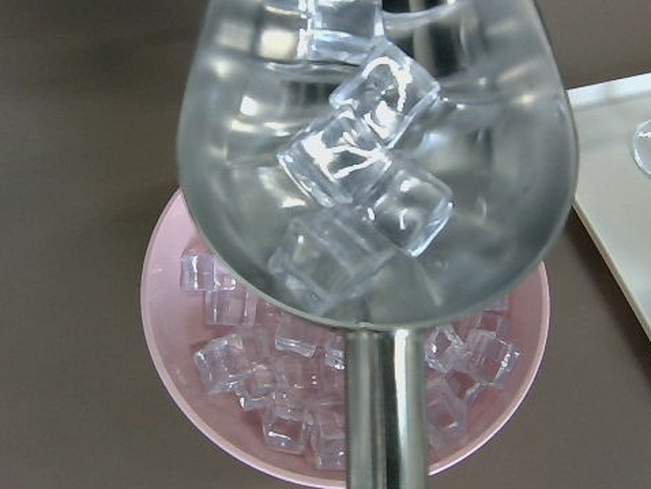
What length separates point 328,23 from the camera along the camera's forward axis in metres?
0.18

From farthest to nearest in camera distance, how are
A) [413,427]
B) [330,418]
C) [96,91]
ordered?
1. [96,91]
2. [330,418]
3. [413,427]

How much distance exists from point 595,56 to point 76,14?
0.44 meters

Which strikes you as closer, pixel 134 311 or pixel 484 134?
pixel 484 134

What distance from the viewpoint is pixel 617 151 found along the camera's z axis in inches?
18.60

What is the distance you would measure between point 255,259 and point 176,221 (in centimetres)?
19.6

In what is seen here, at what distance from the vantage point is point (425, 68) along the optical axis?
173 millimetres

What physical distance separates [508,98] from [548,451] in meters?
0.27

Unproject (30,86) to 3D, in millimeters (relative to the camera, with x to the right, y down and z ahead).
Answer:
(-227, -122, 481)

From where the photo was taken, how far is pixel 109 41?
507 millimetres

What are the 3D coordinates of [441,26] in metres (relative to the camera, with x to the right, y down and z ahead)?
(0.033, -0.061, 0.174)

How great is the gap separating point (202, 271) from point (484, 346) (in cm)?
15.5

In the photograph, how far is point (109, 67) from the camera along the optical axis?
19.47 inches

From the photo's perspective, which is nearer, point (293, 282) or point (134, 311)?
point (293, 282)

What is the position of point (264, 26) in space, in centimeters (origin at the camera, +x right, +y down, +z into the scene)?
(-1.7, -6.1, 17.5)

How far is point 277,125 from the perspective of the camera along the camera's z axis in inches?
6.64

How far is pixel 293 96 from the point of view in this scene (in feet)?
0.56

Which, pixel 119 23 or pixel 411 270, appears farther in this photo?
pixel 119 23

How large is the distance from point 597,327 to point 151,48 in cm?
39.3

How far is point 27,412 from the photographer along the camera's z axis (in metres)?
0.37

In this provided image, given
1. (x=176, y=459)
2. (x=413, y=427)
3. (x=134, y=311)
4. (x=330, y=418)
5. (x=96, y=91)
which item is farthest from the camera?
(x=96, y=91)

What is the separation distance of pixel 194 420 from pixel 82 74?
1.080ft

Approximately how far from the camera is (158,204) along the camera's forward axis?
1.431 ft
